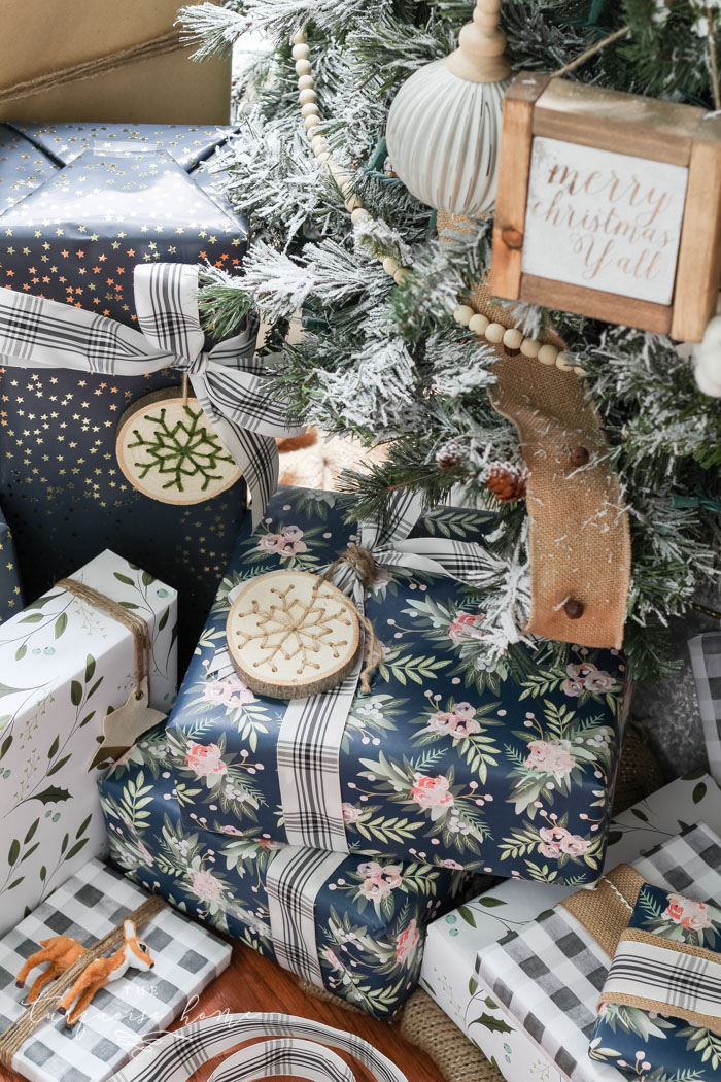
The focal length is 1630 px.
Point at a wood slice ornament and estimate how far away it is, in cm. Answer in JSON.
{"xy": [292, 635], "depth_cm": 110.3}
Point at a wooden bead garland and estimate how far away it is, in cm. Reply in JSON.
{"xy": [387, 261], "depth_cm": 94.5}
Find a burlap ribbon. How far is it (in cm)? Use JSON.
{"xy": [561, 493], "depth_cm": 95.8}
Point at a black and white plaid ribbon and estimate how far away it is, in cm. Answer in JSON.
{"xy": [332, 707], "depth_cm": 107.9}
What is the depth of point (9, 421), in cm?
117.5
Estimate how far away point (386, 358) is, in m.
0.962
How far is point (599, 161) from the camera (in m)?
0.803
